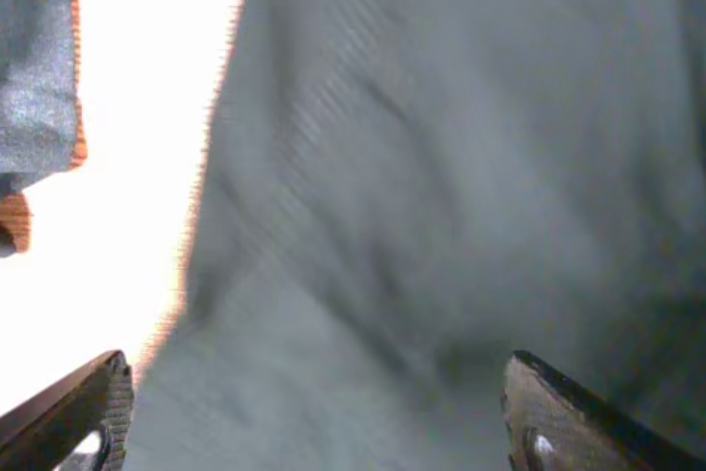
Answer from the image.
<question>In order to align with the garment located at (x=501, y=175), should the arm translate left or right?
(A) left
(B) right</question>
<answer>(B)</answer>
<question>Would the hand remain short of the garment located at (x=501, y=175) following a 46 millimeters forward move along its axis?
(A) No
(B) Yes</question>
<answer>(B)</answer>
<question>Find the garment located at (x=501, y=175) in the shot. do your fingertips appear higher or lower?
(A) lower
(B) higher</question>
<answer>(A)</answer>
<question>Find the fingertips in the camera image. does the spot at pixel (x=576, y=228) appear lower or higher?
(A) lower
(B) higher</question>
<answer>(B)</answer>
